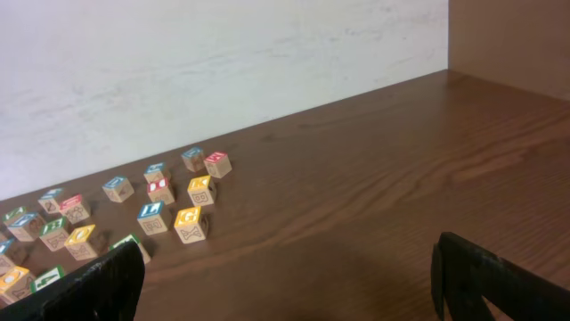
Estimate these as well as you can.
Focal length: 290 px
| the cube at (x=200, y=186) width | 3.5 centimetres |
| camera depth of the cube at (x=200, y=186) | 40.4 centimetres |
